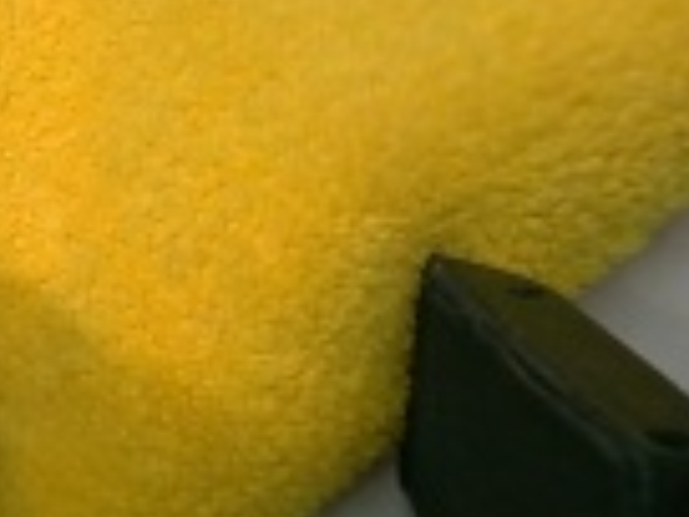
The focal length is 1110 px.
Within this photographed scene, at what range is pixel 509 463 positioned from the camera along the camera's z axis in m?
0.080

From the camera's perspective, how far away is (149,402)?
0.308 feet

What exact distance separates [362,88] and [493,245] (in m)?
0.018

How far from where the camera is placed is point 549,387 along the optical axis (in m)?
0.076

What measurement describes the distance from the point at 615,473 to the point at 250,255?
3.8 centimetres

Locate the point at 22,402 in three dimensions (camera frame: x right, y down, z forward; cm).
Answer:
(-2.8, 1.3, 9.4)

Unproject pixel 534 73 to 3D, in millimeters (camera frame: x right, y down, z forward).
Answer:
(16, -16, 105)

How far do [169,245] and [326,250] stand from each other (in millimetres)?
14

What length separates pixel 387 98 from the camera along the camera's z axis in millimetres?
102

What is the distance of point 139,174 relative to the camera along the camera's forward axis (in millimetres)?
102

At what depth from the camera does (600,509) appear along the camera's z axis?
71 mm

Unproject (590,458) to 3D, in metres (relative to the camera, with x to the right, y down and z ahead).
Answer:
(0.014, 0.012, 0.072)

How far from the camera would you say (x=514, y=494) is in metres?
0.080

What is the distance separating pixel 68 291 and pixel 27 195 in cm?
1.2

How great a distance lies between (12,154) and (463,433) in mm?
52

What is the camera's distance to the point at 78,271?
0.098 meters

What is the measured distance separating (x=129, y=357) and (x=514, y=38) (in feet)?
0.172

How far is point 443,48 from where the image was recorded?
0.121 meters
